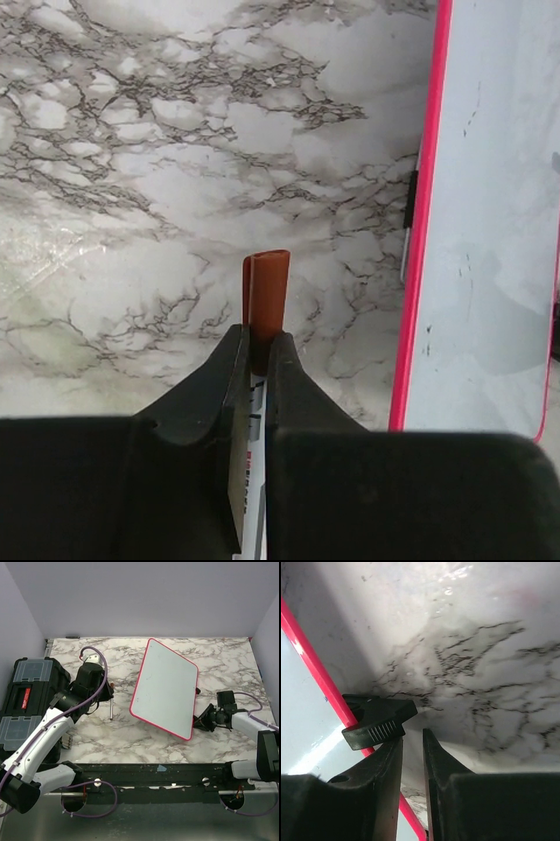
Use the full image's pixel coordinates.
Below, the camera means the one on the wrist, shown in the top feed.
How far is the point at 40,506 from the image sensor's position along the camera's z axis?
31 millimetres

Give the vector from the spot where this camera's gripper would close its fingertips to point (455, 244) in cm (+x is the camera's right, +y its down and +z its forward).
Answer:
(10.8, -4.1, 11.3)

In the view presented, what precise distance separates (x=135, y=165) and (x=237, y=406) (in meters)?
0.298

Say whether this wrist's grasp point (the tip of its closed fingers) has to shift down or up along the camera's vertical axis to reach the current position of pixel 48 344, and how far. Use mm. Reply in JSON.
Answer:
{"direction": "down", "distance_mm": 26}

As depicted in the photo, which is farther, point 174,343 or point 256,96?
point 256,96

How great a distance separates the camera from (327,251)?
0.394 metres

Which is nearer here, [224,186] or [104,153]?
[104,153]

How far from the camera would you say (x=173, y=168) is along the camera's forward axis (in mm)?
353

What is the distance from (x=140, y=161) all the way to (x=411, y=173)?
0.785ft

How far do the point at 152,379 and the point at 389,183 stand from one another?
0.866ft

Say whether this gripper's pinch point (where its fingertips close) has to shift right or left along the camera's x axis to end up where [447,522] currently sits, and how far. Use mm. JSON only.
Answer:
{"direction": "right", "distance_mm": 19}

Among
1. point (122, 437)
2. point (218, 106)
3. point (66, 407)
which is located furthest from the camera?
point (218, 106)

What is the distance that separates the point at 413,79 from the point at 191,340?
1.019ft

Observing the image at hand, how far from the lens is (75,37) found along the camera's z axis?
1.088 ft

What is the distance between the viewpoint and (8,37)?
1.042ft

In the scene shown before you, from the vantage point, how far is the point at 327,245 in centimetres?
39.4

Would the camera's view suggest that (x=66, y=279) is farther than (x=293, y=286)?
No

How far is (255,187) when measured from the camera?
37.4cm

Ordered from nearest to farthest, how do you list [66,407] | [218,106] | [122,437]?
[122,437], [66,407], [218,106]

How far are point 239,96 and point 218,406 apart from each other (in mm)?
335

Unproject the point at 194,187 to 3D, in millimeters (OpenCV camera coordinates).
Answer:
(-67, -72, 358)

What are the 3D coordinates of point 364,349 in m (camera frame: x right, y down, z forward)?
(0.075, 0.061, 0.405)

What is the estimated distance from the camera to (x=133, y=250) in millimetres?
343

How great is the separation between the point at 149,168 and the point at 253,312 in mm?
243

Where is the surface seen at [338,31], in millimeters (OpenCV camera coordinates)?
(50, -218, 400)

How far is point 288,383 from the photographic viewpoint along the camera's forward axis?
0.326 feet

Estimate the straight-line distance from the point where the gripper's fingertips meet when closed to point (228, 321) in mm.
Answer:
219
